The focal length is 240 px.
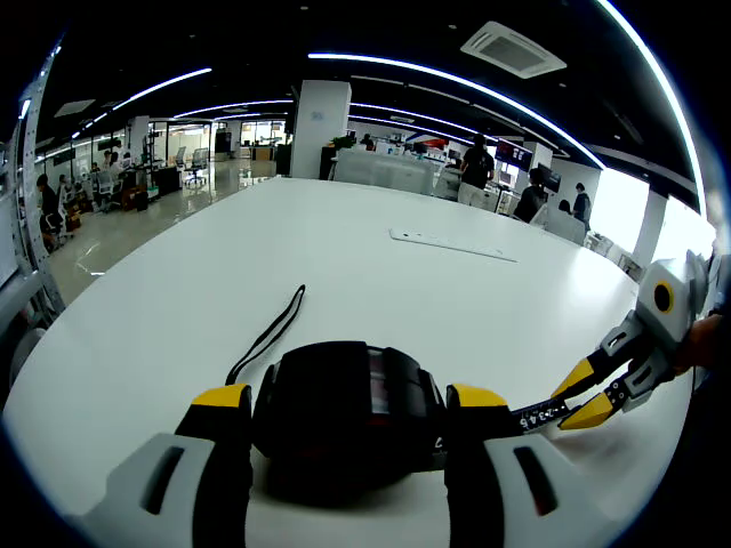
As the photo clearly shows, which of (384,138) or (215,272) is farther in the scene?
(384,138)

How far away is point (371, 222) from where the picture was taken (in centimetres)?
50.9

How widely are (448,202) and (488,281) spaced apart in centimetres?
68.1

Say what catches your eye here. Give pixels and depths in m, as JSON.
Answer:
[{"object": "white power strip", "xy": [451, 244], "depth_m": 0.461}, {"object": "black tape measure case", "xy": [348, 407], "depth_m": 0.072}]

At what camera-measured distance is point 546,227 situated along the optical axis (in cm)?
111.4

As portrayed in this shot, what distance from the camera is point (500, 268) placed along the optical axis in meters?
0.403

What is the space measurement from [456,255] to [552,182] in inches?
163.91

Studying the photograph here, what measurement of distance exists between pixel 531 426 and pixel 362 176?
3.488ft

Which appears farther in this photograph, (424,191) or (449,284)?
(424,191)

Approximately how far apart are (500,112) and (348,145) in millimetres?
3906

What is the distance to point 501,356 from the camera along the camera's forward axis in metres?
0.205

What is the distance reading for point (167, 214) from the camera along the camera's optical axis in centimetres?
248.3

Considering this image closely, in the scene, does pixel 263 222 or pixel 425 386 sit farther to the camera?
pixel 263 222

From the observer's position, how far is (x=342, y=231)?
43.8 cm

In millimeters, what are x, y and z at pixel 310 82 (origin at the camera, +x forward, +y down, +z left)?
(3911, -4214, 1058)

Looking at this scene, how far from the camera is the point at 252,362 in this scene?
169mm

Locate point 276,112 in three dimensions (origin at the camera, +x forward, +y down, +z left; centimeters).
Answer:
(468.8, -404.1, 201.5)

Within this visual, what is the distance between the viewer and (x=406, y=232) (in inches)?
18.76
